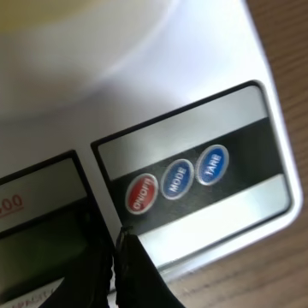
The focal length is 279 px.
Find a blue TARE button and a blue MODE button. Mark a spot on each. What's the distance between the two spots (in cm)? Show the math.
Blue TARE button: pixel (211, 164), depth ≈ 10.3 cm
Blue MODE button: pixel (179, 179), depth ≈ 10.2 cm
Gap in the image plane ≈ 1.4 cm
Depth gap = 10.3 − 10.2 = 0.1 cm
Total distance = √(gap in the image plane² + depth gap²) = √(1.4² + 0.1²) = 1.4 cm
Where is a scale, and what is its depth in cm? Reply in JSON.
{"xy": [11, 146], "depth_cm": 9.1}
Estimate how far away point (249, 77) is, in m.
0.102
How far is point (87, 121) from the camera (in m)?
0.094
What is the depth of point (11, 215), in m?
0.093
